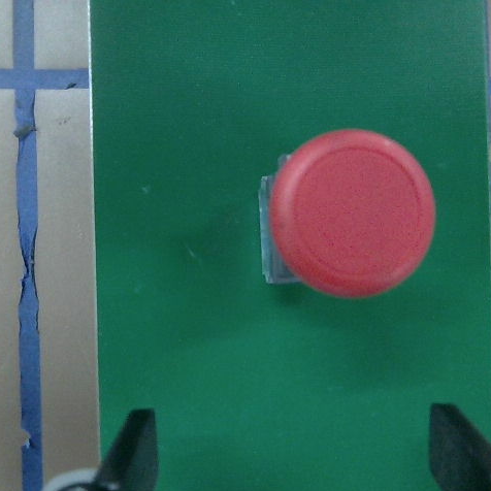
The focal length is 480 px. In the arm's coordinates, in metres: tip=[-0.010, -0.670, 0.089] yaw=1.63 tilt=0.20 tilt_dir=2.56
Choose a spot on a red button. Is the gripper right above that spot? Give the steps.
Red button: at (352, 210)
Going straight down, the gripper lands at: (280, 404)
Offset right in the picture ≈ 0.012 m
Offset up in the picture ≈ 0.066 m
Picture right, in the arm's axes = (cos(yaw), sin(yaw)) = (cos(1.63), sin(1.63)) = (-0.059, 0.998)
Picture up, in the arm's axes = (-sin(yaw), cos(yaw)) = (-0.998, -0.059)
Move = offset right × picture right + offset up × picture up = 0.012 × (-0.059, 0.998) + 0.066 × (-0.998, -0.059) = (-0.067, 0.008) m
New position = tip + move = (-0.010, -0.670) + (-0.067, 0.008) = (-0.077, -0.662) m
Distance to move = √((-0.067)² + 0.008²) = 0.067 m
Lined up (within 0.02 m)? 0.067 ≥ 0.02, so no
